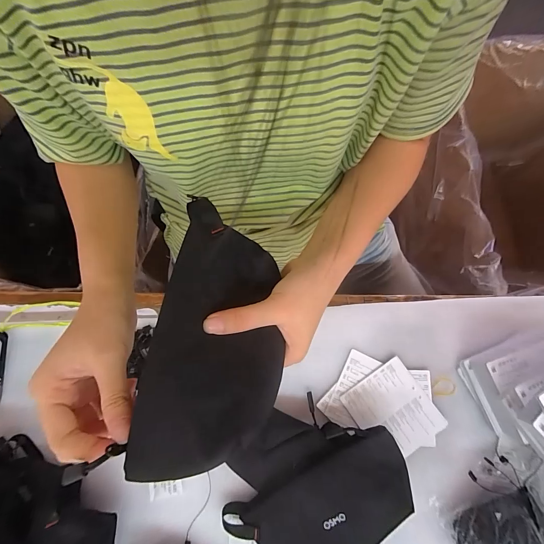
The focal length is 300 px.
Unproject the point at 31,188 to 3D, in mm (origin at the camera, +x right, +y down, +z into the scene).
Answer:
(-666, -232, 816)

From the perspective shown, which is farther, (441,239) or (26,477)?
(441,239)

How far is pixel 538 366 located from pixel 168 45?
0.453 metres

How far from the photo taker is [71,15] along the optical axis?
170 mm

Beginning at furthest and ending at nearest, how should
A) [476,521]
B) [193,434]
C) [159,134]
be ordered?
[476,521]
[159,134]
[193,434]

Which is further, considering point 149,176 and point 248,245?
point 149,176

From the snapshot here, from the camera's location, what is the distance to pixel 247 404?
0.660 ft

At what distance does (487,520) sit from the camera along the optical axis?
31.8cm

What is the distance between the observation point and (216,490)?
0.365 m

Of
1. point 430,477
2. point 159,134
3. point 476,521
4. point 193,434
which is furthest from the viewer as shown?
point 430,477

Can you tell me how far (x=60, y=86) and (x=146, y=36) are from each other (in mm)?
93

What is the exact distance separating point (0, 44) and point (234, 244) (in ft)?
0.657

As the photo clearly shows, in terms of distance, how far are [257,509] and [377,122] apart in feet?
1.407

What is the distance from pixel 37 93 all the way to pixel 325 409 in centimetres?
42.3

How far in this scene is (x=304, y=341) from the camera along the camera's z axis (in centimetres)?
23.8

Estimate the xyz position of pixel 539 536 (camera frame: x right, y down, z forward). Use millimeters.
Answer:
(260, 257, 287)

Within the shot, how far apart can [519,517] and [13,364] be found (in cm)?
62.1

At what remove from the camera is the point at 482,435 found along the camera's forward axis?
1.194ft

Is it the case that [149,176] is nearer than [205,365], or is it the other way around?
[205,365]

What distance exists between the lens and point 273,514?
1.089 ft

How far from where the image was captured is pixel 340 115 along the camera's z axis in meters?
0.237

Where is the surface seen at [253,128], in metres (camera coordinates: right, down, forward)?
(-0.015, -0.119, 0.244)

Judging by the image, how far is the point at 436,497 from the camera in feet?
1.163
